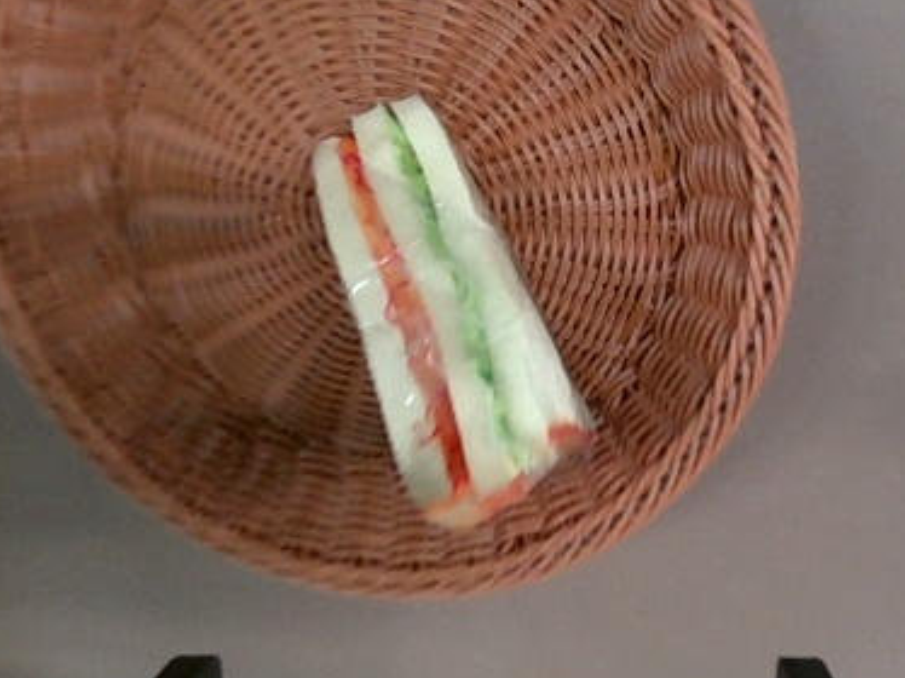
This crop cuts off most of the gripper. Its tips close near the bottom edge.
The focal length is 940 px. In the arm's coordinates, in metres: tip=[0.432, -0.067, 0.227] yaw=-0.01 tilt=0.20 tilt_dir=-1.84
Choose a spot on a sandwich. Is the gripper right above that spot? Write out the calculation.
Sandwich: pixel (482, 405)
Spot straight below the gripper: (560, 374)
Offset right in the picture ≈ -0.022 m
Offset up in the picture ≈ -0.003 m
Picture right, in the arm's axes = (cos(yaw), sin(yaw)) = (cos(-0.01), sin(-0.01)) = (1.000, -0.010)
Picture up, in the arm's axes = (-sin(yaw), cos(yaw)) = (0.010, 1.000)
Move = offset right × picture right + offset up × picture up = -0.022 × (1.000, -0.010) + (-0.003) × (0.010, 1.000) = (-0.022, -0.003) m
Goal = tip + move = (0.432, -0.067) + (-0.022, -0.003) = (0.410, -0.070) m
Distance to move = √((-0.022)² + (-0.003)²) = 0.022 m
Lined up (within 0.02 m)? 0.022 ≥ 0.02, so no
